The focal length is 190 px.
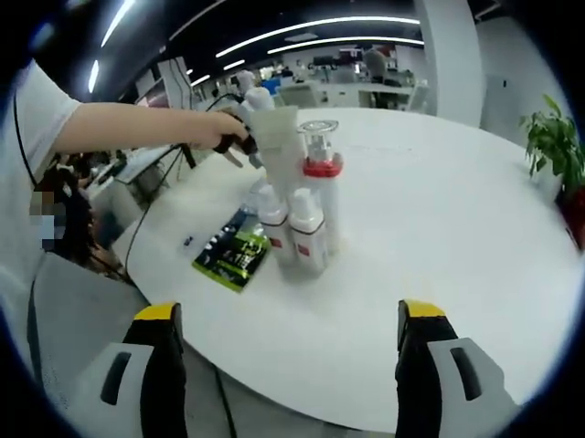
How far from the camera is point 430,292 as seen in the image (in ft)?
0.58

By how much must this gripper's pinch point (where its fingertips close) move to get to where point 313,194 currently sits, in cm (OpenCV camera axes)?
(1.0, -7.8, 4.9)

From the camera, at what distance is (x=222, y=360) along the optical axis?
169 mm

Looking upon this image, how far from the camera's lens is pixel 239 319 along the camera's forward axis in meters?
0.21

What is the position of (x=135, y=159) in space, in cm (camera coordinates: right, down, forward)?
(-64.6, -25.5, 59.7)

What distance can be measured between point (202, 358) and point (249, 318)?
0.09 meters

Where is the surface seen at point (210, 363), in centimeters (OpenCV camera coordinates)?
(-9.6, 17.6, 17.4)

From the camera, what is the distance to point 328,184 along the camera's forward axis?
18.7 centimetres

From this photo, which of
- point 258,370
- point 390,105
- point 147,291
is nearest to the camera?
point 258,370

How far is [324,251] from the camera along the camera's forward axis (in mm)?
222

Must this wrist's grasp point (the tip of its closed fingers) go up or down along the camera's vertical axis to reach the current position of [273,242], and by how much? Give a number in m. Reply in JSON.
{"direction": "up", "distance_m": 0.029}

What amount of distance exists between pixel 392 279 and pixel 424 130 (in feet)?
2.18

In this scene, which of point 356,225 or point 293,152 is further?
point 356,225

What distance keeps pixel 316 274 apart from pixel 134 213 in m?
1.97

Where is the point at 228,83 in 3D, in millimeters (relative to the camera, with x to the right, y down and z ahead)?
(-1556, -3461, 3852)

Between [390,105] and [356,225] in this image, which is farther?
[390,105]

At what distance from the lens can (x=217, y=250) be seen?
30.3 cm

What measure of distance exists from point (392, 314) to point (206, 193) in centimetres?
47.5

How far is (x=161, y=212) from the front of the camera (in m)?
0.46

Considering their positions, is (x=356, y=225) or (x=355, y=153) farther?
(x=355, y=153)

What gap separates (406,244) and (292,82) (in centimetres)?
312.0

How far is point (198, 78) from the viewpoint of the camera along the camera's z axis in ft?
11.53

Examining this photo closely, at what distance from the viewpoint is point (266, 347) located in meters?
0.18

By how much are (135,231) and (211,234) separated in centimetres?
30.4

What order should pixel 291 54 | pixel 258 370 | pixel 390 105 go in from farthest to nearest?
pixel 291 54 → pixel 390 105 → pixel 258 370

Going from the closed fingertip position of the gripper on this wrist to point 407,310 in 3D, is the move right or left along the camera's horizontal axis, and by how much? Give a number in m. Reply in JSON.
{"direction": "right", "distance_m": 0.054}

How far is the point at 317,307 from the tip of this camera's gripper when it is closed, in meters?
0.09
